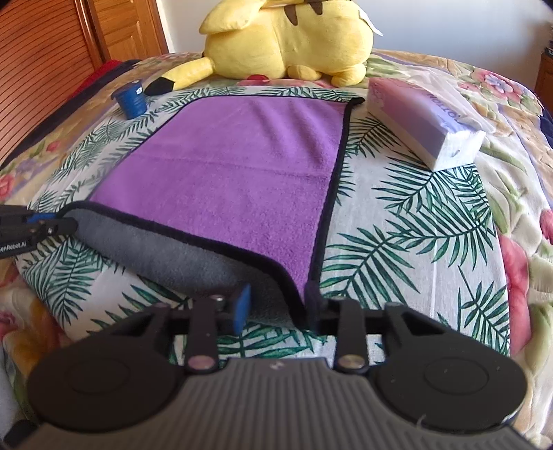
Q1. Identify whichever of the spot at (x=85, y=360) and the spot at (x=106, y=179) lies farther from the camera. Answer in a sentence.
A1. Depth comparison of the spot at (x=85, y=360) and the spot at (x=106, y=179): the farther is the spot at (x=106, y=179).

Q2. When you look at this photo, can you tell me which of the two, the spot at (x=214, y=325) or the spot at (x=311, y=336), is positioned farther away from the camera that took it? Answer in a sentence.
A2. Seen from the camera, of the spot at (x=214, y=325) and the spot at (x=311, y=336) the further one is the spot at (x=311, y=336).

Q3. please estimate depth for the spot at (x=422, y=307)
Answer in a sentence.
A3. Seen from the camera, the spot at (x=422, y=307) lies at a depth of 15.3cm.

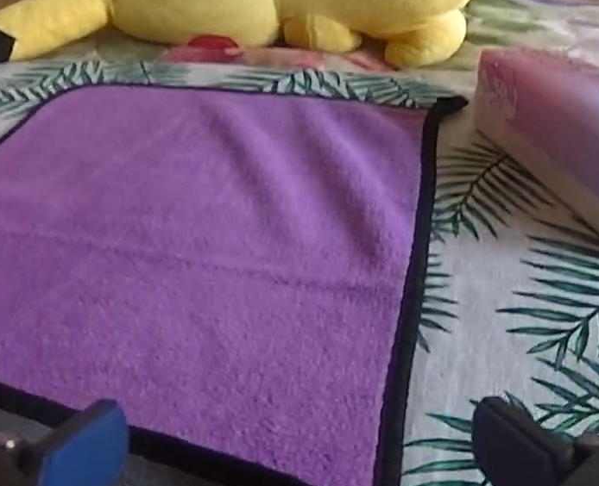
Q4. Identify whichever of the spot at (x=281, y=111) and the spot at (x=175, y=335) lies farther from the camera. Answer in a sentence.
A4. Depth comparison of the spot at (x=281, y=111) and the spot at (x=175, y=335): the farther is the spot at (x=281, y=111).

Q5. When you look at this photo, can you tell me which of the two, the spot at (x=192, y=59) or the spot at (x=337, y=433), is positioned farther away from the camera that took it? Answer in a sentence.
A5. Seen from the camera, of the spot at (x=192, y=59) and the spot at (x=337, y=433) the further one is the spot at (x=192, y=59).

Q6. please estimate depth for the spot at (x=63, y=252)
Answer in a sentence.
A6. Seen from the camera, the spot at (x=63, y=252) lies at a depth of 28.5cm.

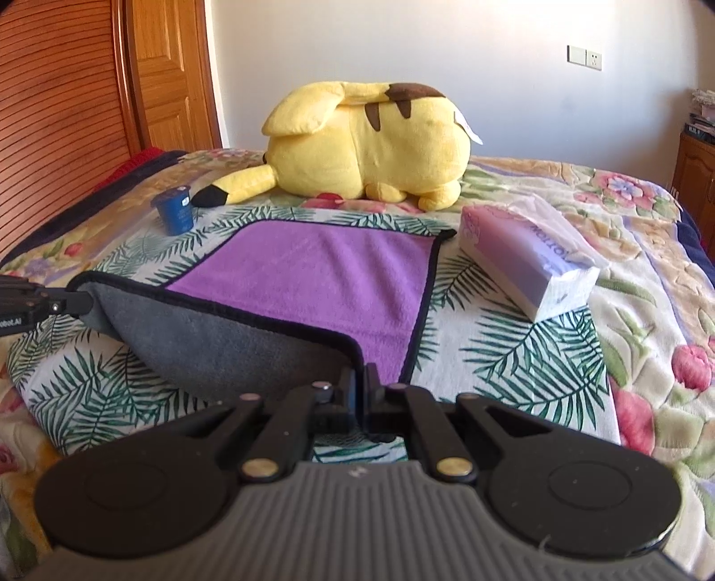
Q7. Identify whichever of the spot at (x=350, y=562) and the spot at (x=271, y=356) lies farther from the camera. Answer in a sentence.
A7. Depth comparison of the spot at (x=350, y=562) and the spot at (x=271, y=356): the farther is the spot at (x=271, y=356).

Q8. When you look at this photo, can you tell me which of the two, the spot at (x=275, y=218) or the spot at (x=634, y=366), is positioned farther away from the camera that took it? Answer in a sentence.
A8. Seen from the camera, of the spot at (x=275, y=218) and the spot at (x=634, y=366) the further one is the spot at (x=275, y=218).

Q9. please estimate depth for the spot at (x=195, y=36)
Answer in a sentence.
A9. Seen from the camera, the spot at (x=195, y=36) lies at a depth of 118.9cm.

